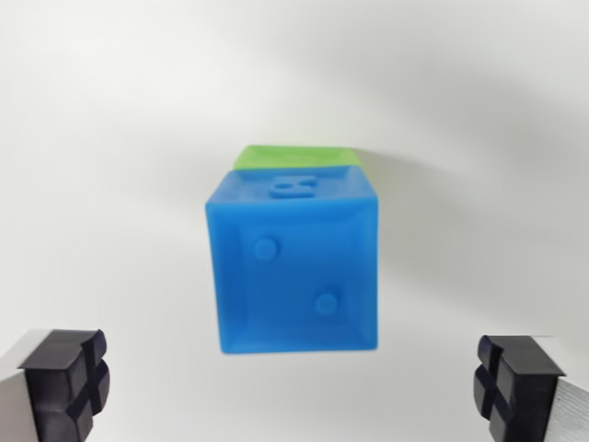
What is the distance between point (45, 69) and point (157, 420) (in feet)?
0.688

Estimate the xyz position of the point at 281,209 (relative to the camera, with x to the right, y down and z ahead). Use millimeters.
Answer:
(-6, -4, 144)

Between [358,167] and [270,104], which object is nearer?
[358,167]

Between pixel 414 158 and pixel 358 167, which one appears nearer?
pixel 358 167

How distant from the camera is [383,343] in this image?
27.4cm

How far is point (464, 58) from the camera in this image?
229mm

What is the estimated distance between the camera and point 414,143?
241 millimetres

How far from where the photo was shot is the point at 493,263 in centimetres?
26.0

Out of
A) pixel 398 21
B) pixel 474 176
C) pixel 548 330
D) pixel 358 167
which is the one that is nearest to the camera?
pixel 358 167

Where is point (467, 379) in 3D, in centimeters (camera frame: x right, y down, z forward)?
(10.0, 9.4, 28.0)

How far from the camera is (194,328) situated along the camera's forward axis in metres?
0.272

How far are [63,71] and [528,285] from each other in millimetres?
271

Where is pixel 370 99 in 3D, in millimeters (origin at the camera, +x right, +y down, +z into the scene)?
(35, -62, 235)

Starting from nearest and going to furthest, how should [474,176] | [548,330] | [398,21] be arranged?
[398,21] → [474,176] → [548,330]

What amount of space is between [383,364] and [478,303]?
0.215 feet

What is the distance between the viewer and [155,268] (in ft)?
0.860

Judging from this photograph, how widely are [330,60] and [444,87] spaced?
0.058 m

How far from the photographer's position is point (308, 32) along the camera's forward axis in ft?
0.744

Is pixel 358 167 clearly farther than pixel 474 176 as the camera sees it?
No

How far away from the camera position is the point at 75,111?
23.9cm

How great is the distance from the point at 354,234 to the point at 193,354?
0.171 metres

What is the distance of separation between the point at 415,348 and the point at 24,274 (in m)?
0.227

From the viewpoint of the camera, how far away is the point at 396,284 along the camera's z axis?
26.4 centimetres
